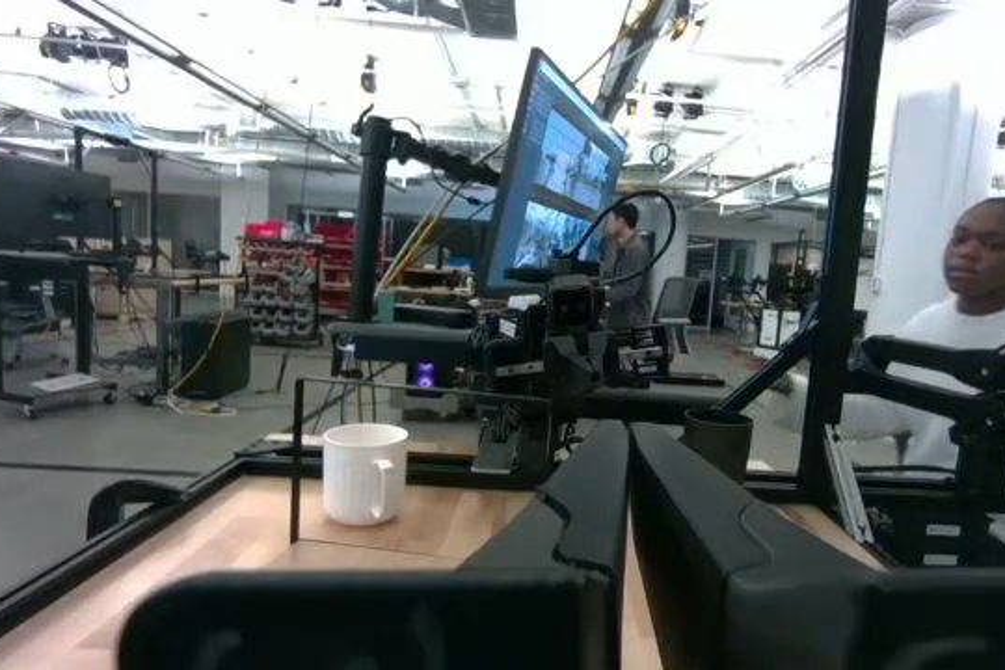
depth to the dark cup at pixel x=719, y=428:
664 mm.
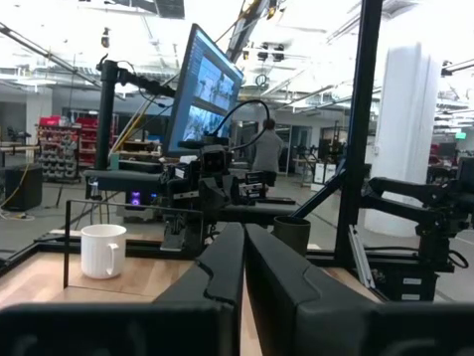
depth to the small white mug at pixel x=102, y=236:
608 mm.
